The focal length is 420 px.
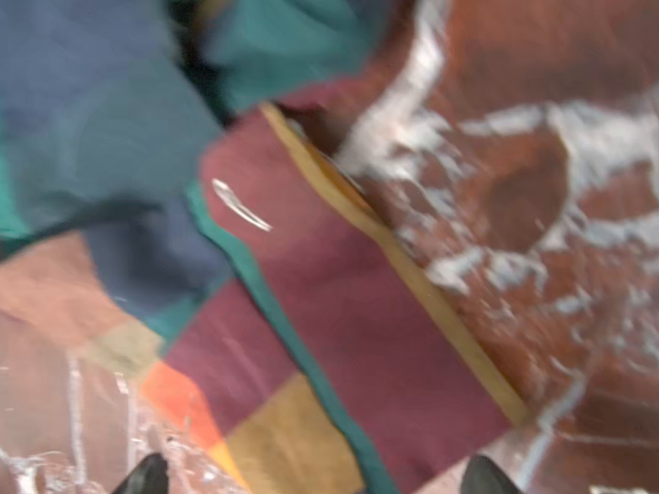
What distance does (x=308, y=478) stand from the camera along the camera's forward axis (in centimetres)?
12.8

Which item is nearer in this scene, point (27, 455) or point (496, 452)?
point (496, 452)

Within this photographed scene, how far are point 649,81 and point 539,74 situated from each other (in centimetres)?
2.1

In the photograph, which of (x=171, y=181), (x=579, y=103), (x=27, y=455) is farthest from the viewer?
(x=27, y=455)

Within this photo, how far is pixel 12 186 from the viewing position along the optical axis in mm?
158

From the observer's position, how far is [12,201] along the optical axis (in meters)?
0.159

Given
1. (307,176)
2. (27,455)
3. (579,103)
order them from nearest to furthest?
(579,103) < (307,176) < (27,455)

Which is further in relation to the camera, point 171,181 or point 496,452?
point 171,181

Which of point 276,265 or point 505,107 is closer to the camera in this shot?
point 505,107

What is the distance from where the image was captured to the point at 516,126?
4.07 inches

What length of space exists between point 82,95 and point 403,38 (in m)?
0.106

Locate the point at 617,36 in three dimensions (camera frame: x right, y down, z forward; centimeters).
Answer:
(6.2, -4.3, 9.3)

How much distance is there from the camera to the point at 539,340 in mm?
109

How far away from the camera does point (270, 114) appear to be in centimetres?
11.9

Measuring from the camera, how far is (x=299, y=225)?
0.123 m

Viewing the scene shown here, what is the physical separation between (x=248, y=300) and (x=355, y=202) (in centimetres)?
4.7

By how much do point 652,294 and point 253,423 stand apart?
0.114 metres

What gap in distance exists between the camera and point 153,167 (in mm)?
140

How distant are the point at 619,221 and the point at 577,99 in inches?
1.09

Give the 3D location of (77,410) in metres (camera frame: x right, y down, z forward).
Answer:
(-0.124, 0.075, 0.203)

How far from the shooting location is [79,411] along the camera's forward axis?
202mm

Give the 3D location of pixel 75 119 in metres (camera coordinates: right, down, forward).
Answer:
(-0.088, -0.042, 0.140)

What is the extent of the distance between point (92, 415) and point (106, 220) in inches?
4.14
